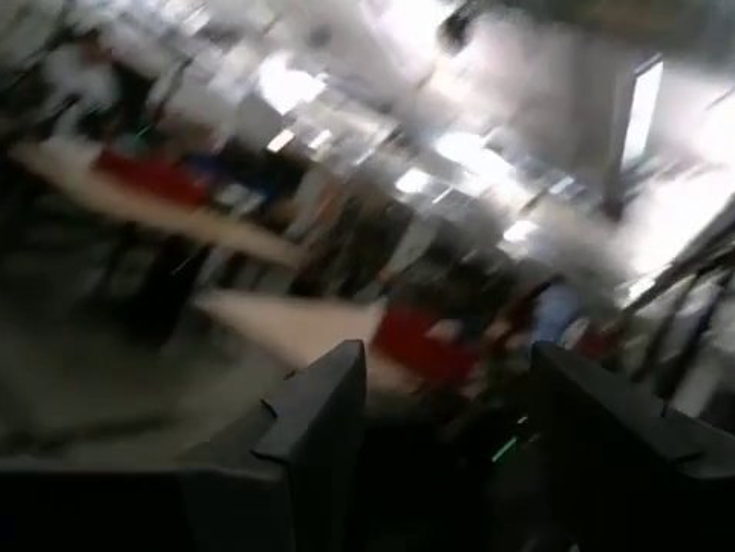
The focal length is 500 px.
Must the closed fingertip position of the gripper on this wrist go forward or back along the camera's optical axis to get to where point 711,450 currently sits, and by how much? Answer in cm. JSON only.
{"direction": "back", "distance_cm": 5.0}

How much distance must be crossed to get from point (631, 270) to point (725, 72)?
2.851 metres

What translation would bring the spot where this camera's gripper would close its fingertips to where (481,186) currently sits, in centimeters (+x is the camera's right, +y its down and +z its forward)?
(111.9, -90.9, 474.6)

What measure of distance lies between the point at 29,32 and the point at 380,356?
3.231m

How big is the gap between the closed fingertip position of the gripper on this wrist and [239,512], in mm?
71

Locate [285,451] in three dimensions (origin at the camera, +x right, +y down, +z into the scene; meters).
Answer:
(-0.010, 0.021, 0.061)

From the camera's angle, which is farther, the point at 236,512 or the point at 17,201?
the point at 17,201

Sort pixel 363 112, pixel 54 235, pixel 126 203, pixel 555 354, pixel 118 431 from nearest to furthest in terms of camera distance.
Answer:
pixel 555 354
pixel 118 431
pixel 126 203
pixel 54 235
pixel 363 112

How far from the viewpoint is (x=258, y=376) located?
11.860 feet

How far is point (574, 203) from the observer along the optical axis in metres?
4.835

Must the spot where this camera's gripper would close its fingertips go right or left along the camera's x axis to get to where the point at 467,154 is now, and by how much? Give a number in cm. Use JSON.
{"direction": "right", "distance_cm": 98.1}

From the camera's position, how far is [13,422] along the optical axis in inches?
81.29

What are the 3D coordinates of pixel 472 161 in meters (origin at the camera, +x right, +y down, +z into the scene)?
(1.046, -1.130, 4.853)

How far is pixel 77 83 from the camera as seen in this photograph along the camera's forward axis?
3.439 m

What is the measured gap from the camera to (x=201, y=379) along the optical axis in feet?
10.390

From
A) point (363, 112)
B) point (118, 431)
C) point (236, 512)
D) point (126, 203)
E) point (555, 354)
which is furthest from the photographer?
point (363, 112)

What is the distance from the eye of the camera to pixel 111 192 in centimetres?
277.8

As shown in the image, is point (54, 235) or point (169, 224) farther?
point (54, 235)

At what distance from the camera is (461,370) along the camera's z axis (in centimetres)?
208.2

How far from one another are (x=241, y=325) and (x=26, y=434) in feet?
3.503

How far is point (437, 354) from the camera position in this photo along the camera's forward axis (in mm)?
2130

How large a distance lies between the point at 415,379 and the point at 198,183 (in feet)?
6.862

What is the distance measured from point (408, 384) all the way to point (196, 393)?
1573 mm

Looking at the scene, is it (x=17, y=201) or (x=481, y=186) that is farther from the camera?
(x=481, y=186)

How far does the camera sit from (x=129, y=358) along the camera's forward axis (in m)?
2.999

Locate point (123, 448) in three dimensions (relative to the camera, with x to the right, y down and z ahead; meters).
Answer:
(-1.052, 0.747, 2.222)

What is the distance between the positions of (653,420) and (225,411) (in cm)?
309.0
